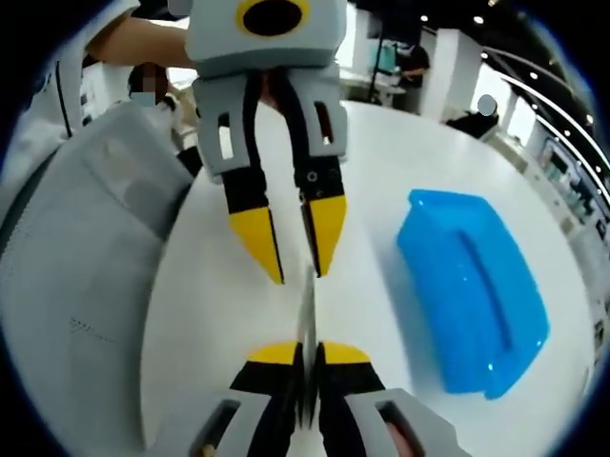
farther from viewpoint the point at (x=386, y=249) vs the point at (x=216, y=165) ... point at (x=386, y=249)
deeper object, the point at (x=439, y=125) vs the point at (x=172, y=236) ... point at (x=439, y=125)
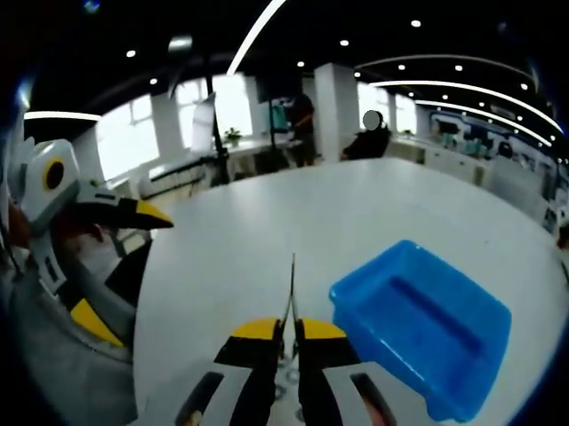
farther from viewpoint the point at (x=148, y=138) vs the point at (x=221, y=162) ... point at (x=148, y=138)
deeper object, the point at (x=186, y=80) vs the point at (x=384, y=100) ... point at (x=384, y=100)
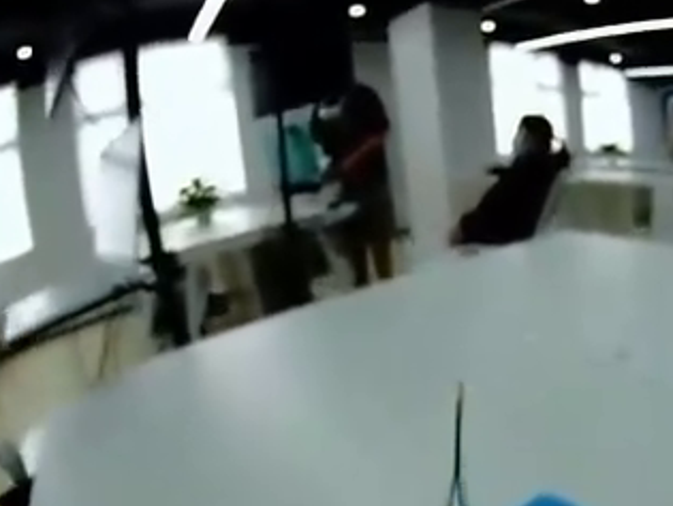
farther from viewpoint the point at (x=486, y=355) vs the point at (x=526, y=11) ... point at (x=526, y=11)
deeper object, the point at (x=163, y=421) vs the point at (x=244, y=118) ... point at (x=244, y=118)
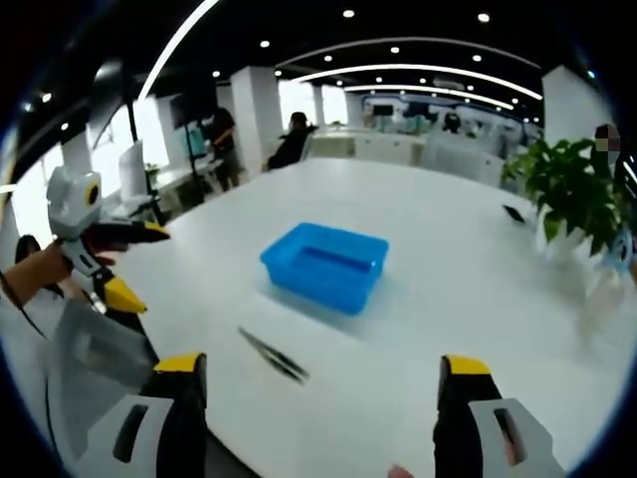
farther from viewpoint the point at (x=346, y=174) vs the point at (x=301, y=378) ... point at (x=346, y=174)
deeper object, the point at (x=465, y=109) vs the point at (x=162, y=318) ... point at (x=465, y=109)
